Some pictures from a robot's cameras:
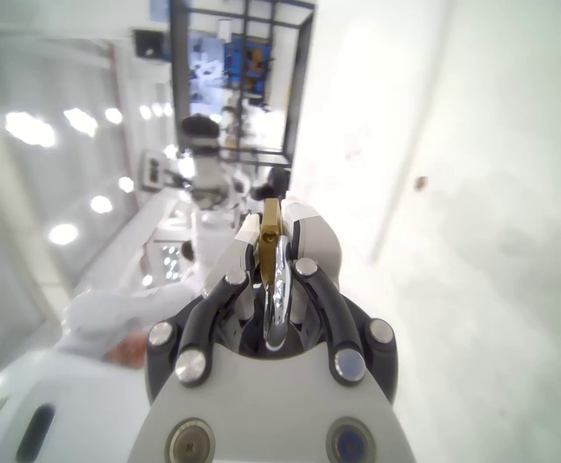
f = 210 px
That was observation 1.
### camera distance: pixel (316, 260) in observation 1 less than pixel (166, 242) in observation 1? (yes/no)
Yes.

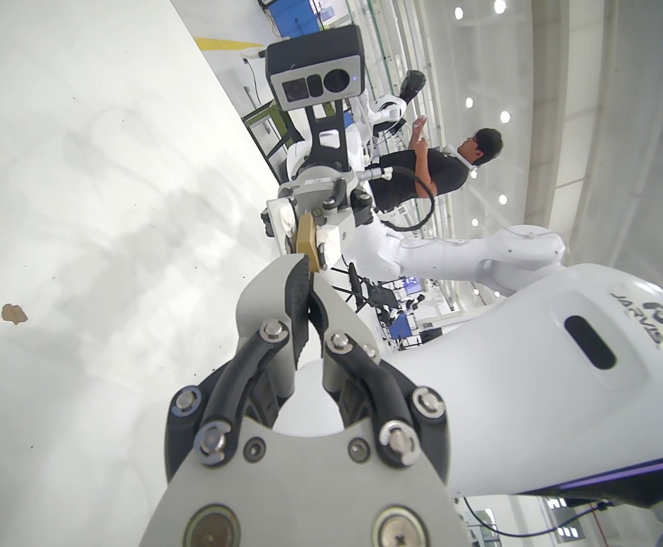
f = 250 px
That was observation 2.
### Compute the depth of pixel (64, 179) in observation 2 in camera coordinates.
The depth is 0.19m.

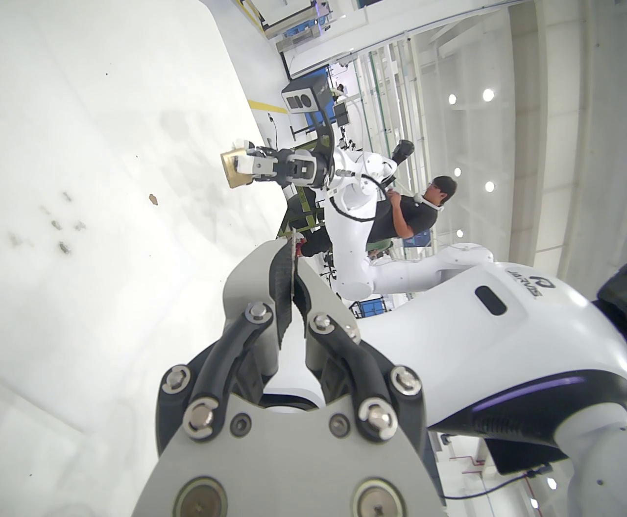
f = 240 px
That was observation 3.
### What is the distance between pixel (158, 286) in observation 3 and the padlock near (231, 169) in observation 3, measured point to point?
My estimate is 0.17m.

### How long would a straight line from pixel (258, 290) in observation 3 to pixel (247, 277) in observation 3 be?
About 0.01m.

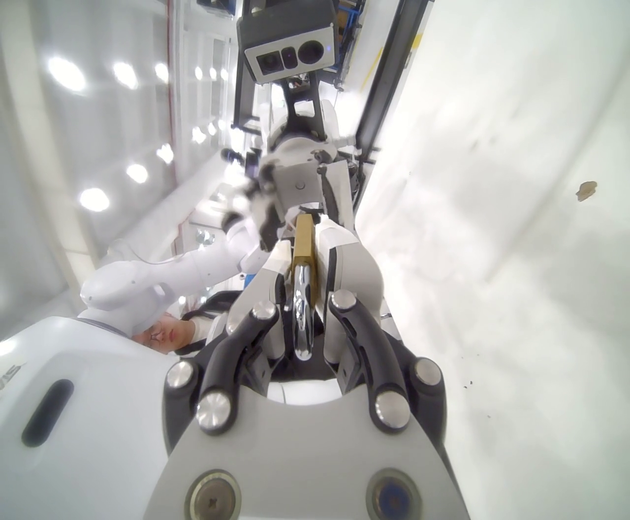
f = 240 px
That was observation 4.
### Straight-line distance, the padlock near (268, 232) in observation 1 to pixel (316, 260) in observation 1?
~0.03m

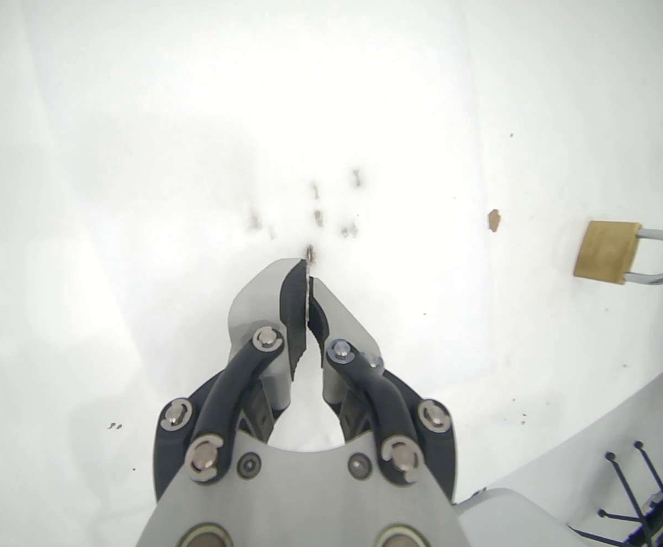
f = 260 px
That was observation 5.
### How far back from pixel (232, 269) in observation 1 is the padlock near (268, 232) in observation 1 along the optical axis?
by 0.02m

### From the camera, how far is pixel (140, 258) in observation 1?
About 4.18m from the camera.

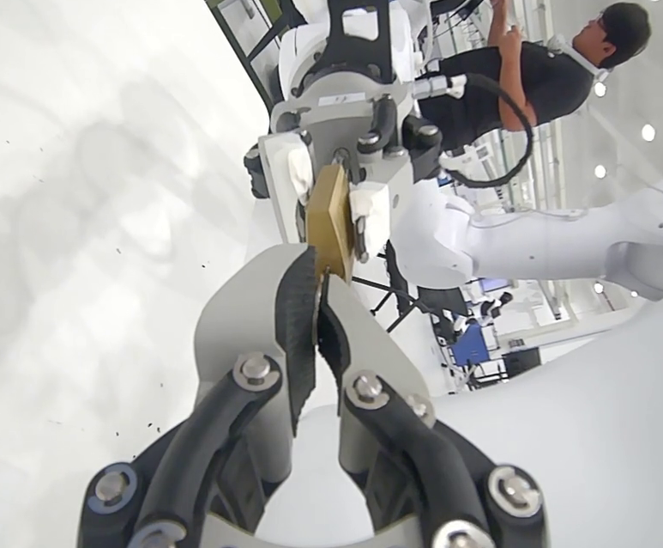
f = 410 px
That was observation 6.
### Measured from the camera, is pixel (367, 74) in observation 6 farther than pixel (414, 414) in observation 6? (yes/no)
Yes.

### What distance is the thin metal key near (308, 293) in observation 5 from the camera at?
It's about 0.12m away.

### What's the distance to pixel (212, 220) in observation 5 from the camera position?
I'd estimate 0.12m.

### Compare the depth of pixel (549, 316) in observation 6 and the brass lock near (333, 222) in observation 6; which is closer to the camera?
The brass lock near (333, 222) in observation 6 is nearer.

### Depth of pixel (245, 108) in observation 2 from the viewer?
Depth: 2.61m.

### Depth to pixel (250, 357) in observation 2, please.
Depth: 0.08m.

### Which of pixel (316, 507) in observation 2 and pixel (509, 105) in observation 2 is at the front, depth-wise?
pixel (316, 507) in observation 2

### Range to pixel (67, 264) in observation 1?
It's roughly 3.11m from the lens.

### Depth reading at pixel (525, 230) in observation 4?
Roughly 0.19m.

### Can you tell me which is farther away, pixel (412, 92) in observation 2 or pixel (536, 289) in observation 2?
Pixel (412, 92) in observation 2 is farther.

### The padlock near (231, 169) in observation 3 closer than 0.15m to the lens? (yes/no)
No.

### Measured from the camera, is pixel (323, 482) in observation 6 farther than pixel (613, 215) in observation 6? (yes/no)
No.

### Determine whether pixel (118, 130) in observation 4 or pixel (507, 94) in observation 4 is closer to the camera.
Pixel (507, 94) in observation 4, by the look of it.

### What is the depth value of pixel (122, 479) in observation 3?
0.17m from the camera.

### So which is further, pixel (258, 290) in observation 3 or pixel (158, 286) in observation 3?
Pixel (158, 286) in observation 3 is the more distant one.

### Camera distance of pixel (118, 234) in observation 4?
Somewhere near 3.68m.

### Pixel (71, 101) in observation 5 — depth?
0.09m.

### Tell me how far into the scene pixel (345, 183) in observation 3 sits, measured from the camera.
Roughly 0.41m.

